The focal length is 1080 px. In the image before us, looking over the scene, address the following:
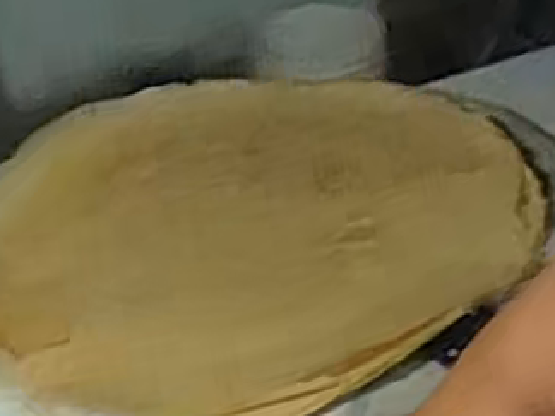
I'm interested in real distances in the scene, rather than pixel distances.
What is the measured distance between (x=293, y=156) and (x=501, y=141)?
0.24 m

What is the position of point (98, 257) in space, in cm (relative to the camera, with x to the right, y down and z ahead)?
(-18.3, 5.1, 111.4)

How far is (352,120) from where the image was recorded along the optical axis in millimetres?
1302

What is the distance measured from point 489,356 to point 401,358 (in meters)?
0.53

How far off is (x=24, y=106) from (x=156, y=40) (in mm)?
370

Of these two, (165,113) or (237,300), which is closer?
(237,300)

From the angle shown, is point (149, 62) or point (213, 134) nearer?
point (213, 134)

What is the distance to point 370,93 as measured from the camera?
1360 mm

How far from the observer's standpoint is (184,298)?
3.488 ft

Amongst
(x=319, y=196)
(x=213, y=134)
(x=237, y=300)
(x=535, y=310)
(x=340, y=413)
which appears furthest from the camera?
(x=213, y=134)

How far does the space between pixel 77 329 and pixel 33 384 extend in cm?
6.6

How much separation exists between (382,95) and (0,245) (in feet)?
1.68

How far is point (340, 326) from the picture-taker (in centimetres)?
102.3

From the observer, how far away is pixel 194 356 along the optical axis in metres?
1.00

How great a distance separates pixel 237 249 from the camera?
1.11 m

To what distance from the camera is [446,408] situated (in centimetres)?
41.4

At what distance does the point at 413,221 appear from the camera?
1.11 m

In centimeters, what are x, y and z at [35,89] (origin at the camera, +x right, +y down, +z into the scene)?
(-58.5, -28.6, 262.4)

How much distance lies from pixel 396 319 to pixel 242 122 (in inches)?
14.92

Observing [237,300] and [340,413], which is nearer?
[340,413]

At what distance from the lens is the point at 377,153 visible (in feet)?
4.05

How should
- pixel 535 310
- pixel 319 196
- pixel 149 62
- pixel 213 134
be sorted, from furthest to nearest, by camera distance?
pixel 149 62 → pixel 213 134 → pixel 319 196 → pixel 535 310

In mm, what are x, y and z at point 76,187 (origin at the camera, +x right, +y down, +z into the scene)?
(-222, -23, 1198)
